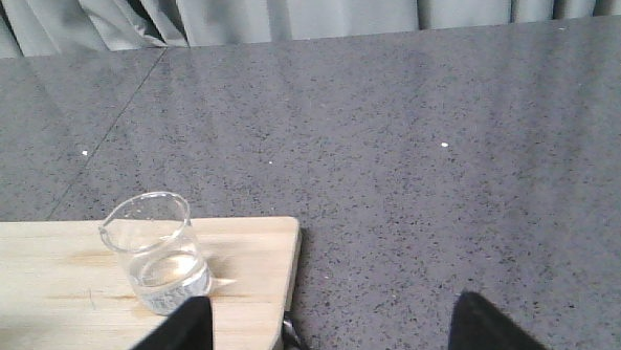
Input: Camera view: the pouring lip left or right of the gripper?
Output: left
Input: Tell me how far into the scene the pouring lip sits, measured from the camera. (in centimeters)
Output: 29.4 centimeters
